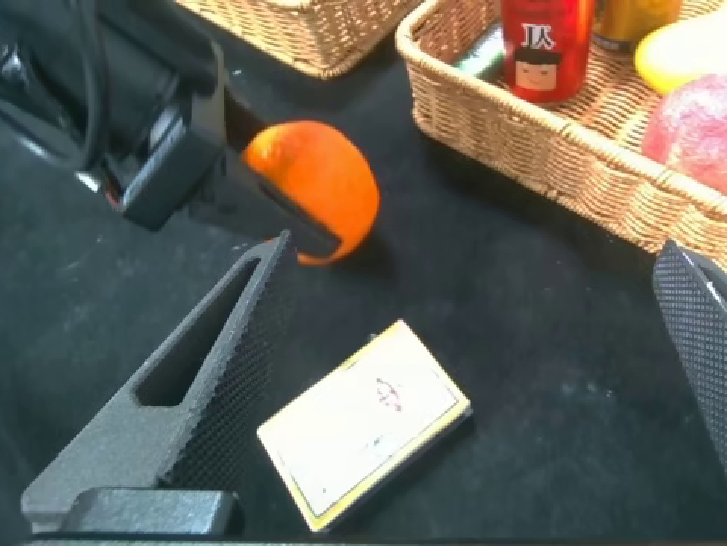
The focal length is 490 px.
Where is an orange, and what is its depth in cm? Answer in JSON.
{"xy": [299, 153], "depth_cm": 24.2}
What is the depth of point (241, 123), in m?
0.275
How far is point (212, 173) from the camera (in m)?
0.198
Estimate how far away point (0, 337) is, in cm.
32.6
